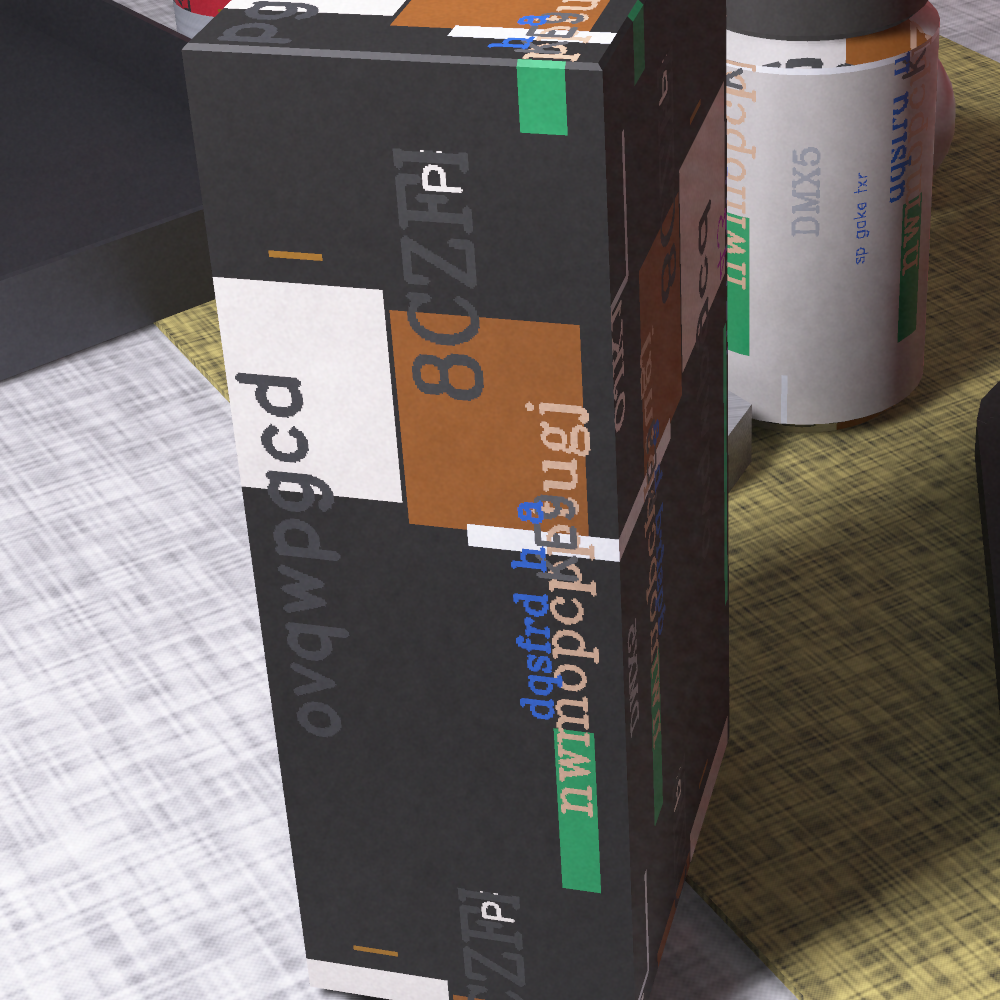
In terms of distance to the camera, which is greater: the point at (852, 61) or the point at (377, 622)?
(A) the point at (852, 61) (B) the point at (377, 622)

A

Tell me the distance from the camera to the point at (98, 905).
(A) 0.459 m (B) 0.903 m

A

Of the two, the point at (879, 254) and the point at (953, 56), which one is farther back?
(A) the point at (953, 56) (B) the point at (879, 254)

A

Estimate how far from the lens the point at (133, 407) is.
(A) 0.630 m (B) 1.058 m (C) 0.223 m (D) 0.375 m

A

Quick check: how far is the point at (98, 905) from the point at (21, 198)?
(A) 0.679 m (B) 0.340 m (C) 1.354 m

B

Straight-line distance, the point at (377, 622) to the point at (133, 407)?
(A) 0.266 m (B) 0.129 m

A

Where along the depth axis is the point at (21, 198), counting from the camera?
(A) 0.740 m (B) 1.439 m

A

